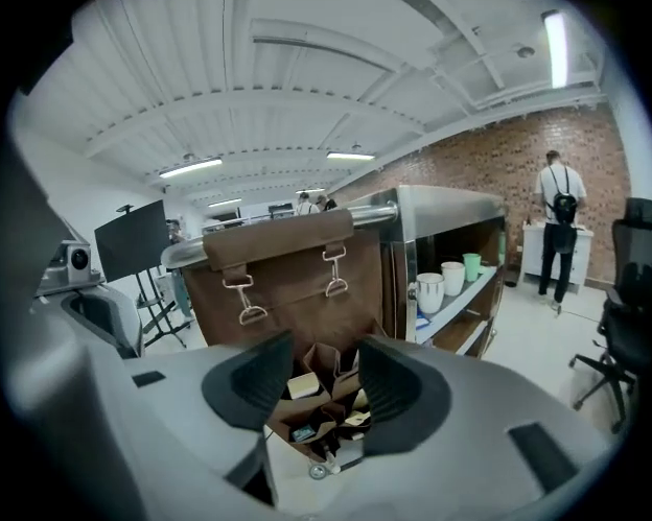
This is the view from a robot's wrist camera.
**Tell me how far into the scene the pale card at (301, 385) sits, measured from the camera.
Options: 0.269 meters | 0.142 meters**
0.142 meters

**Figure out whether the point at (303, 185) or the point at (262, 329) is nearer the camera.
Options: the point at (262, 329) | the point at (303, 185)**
the point at (262, 329)

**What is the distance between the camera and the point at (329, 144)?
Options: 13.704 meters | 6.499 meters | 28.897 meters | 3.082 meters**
3.082 meters

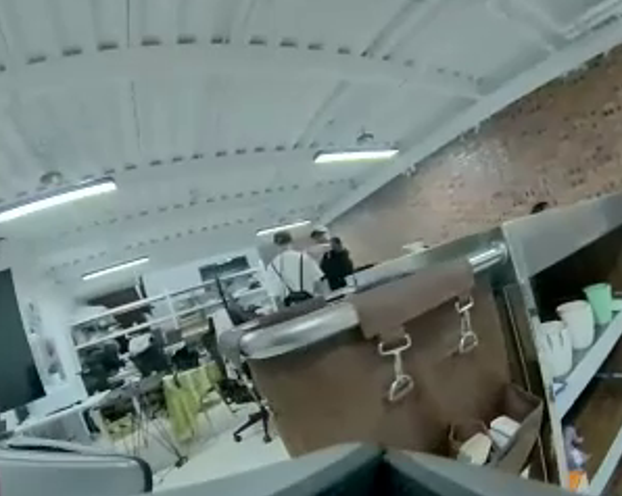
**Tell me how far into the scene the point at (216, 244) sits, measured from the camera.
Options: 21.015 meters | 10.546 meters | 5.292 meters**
5.292 meters

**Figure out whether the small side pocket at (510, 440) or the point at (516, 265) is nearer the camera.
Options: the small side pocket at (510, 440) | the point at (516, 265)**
the small side pocket at (510, 440)

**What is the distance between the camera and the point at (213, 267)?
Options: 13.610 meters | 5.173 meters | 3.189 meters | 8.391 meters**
5.173 meters

